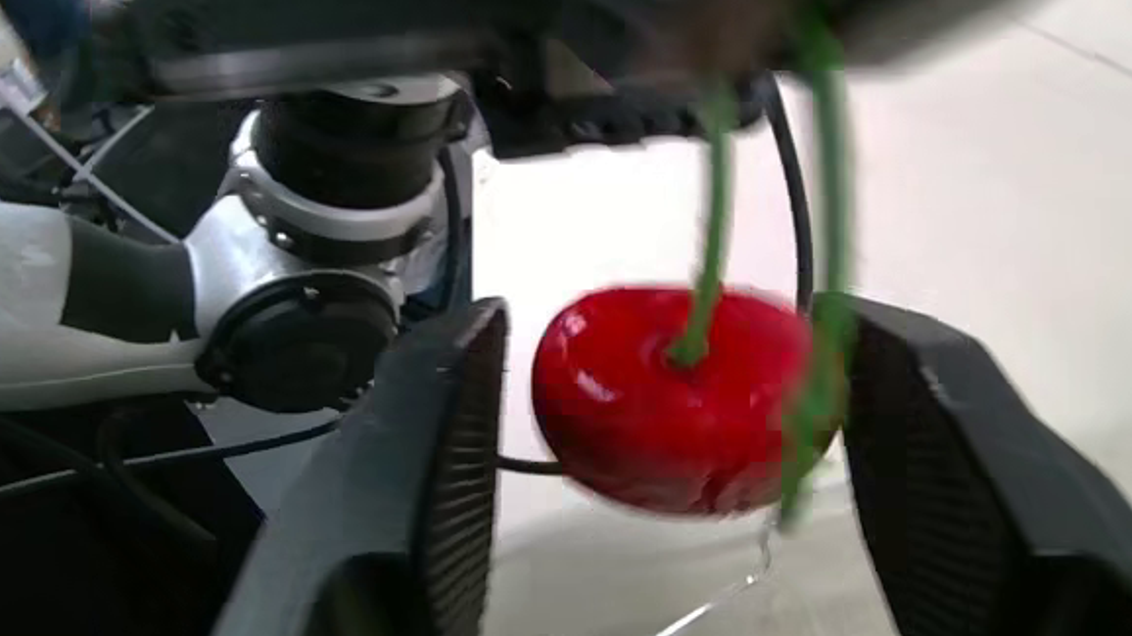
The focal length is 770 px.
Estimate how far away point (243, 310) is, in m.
0.243
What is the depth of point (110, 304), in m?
0.248
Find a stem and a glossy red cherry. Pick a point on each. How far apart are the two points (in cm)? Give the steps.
Stem: at (686, 351), depth ≈ 8.0 cm
Glossy red cherry: at (660, 435), depth ≈ 8.0 cm
Gap across the image ≈ 0.9 cm
Depth gap = 8.0 - 8.0 = 0.0 cm
Distance = sqrt(gap across the image^2 + depth gap^2) = sqrt(0.9^2 + 0.0^2) = 0.9 cm
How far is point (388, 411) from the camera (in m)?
0.067
